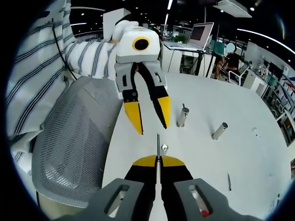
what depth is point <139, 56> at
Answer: Seen from the camera, point <139, 56> lies at a depth of 5.8 inches.
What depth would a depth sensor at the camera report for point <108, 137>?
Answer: The camera sees point <108, 137> at a depth of 11.4 inches.
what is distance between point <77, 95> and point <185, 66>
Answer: The direct distance between point <77, 95> and point <185, 66> works out to 103.4 inches.
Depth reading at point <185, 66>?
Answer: The z-distance from the camera to point <185, 66> is 90.8 inches.
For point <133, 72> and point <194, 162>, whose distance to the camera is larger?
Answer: In this photo, of point <133, 72> and point <194, 162>, the more distant one is point <194, 162>.
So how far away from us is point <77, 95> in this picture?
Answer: Point <77, 95> has a depth from the camera of 8.3 inches.
